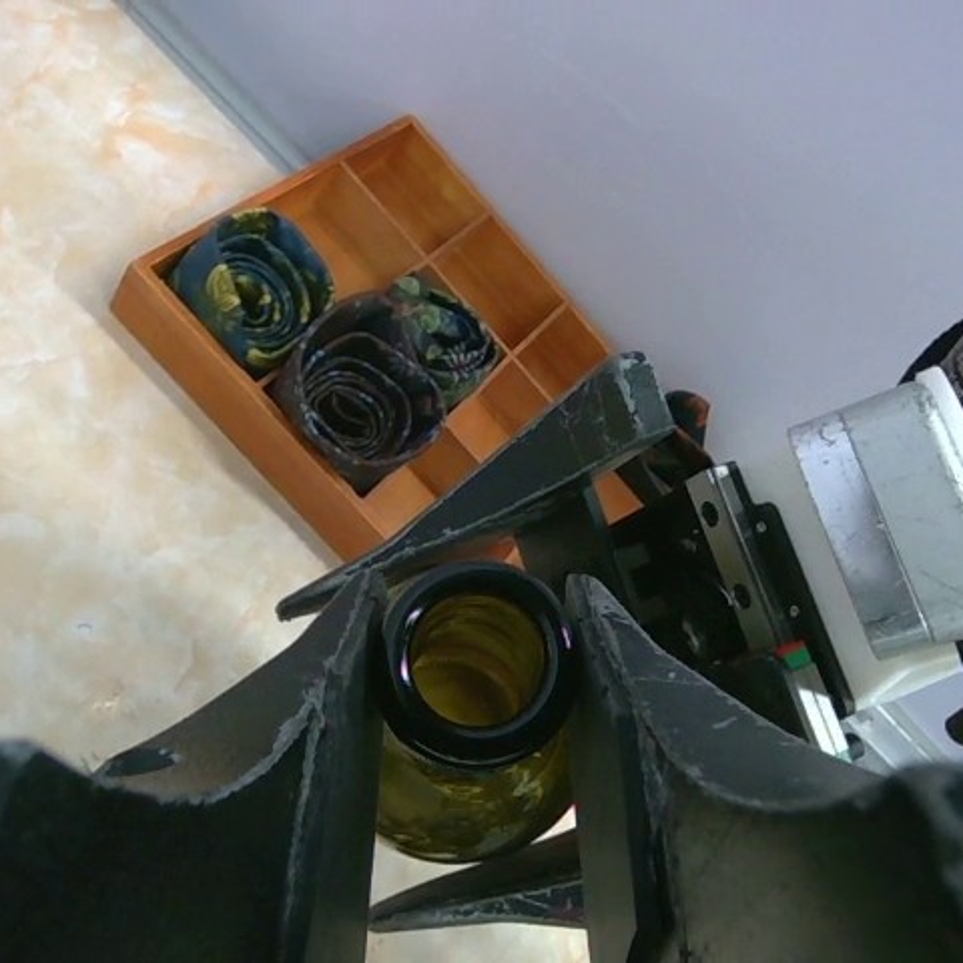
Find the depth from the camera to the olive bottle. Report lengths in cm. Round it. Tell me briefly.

Approximately 12 cm.

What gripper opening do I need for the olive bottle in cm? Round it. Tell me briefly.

roughly 2 cm

